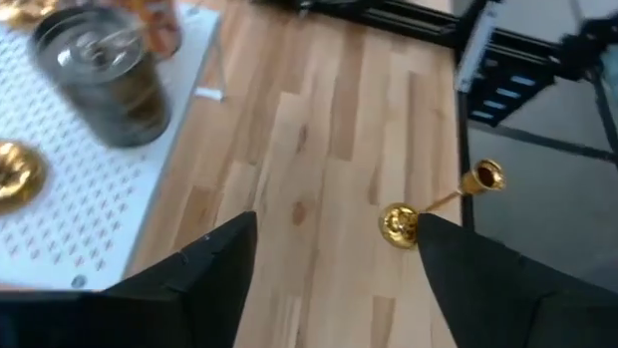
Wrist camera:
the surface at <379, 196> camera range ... 50 cm
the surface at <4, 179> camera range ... 26 cm
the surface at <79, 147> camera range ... 29 cm
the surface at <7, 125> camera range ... 28 cm
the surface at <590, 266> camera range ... 151 cm
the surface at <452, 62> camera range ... 64 cm
